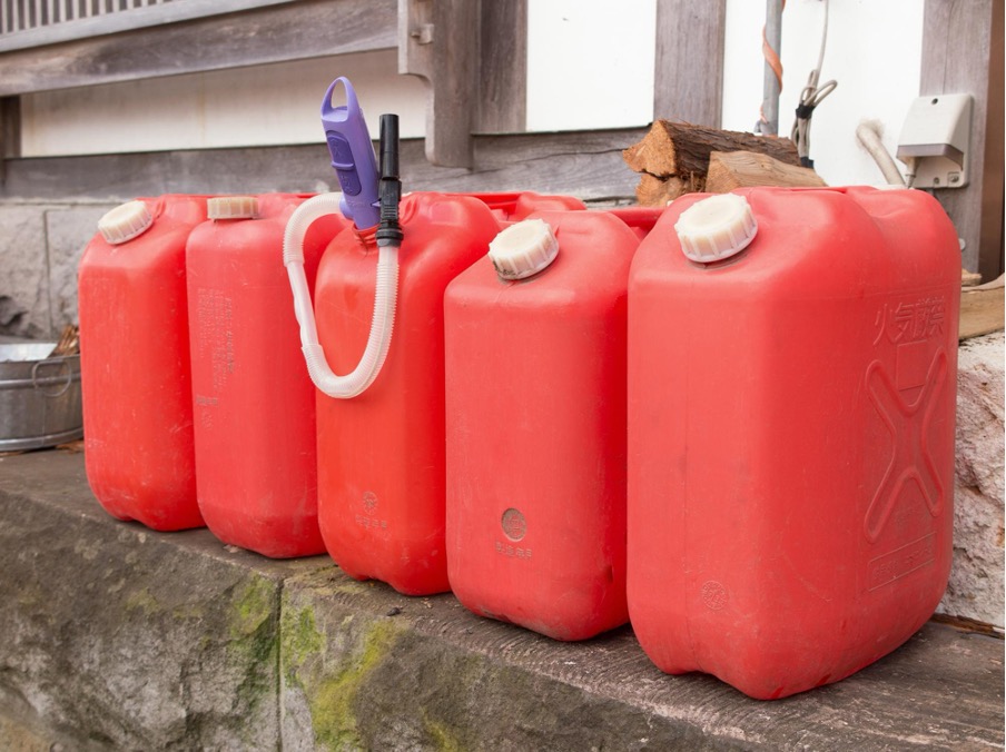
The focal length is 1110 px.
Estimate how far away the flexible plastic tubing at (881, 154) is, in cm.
212.3
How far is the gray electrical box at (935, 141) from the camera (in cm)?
203.7
